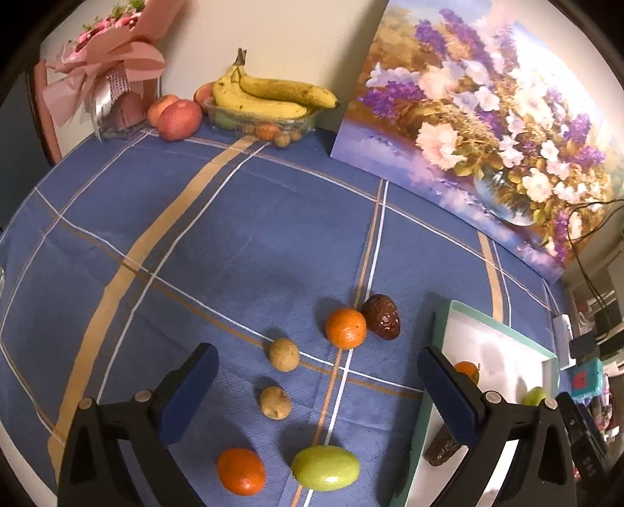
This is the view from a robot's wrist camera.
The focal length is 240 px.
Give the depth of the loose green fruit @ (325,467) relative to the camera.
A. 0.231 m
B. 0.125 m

B

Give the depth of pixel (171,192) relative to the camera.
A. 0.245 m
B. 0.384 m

A

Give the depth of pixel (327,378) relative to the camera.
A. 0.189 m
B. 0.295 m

A

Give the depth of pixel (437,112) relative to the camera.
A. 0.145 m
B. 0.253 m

B

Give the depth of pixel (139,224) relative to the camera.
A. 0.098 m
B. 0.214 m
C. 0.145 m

B

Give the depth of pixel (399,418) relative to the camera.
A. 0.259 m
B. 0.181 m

B

